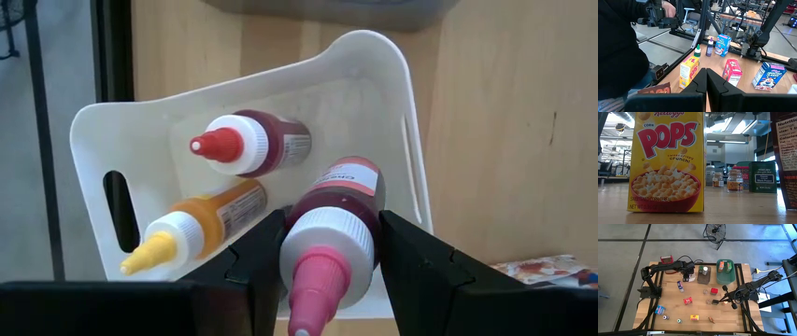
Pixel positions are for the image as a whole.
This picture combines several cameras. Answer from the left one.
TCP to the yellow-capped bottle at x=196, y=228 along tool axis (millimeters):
40
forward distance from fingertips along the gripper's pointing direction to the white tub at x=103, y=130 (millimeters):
87
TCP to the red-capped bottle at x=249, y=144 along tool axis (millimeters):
31
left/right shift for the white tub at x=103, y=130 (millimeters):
134 left
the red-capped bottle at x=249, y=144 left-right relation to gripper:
left
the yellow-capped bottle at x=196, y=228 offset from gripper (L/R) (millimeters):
65 left
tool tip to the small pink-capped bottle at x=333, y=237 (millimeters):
29
